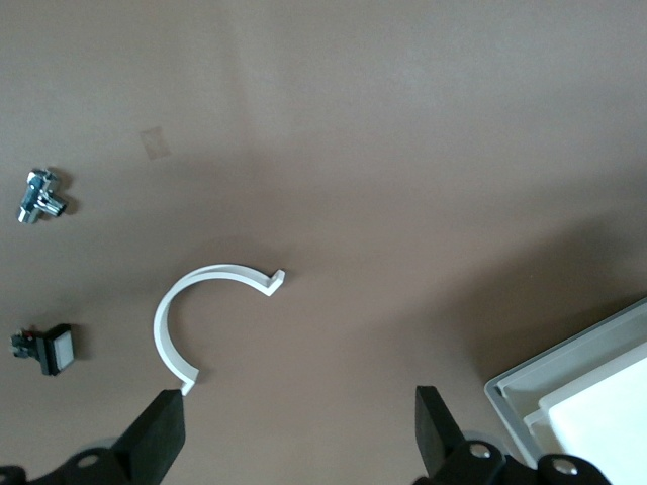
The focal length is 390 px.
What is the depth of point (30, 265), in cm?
42.9
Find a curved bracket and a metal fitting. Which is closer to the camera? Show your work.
Curved bracket: at (162, 322), depth ≈ 44.8 cm
Metal fitting: at (40, 195), depth ≈ 39.3 cm
Compare the depths: 39.3 < 44.8
Closer: metal fitting
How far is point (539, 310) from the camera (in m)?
0.494
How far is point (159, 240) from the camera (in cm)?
43.1
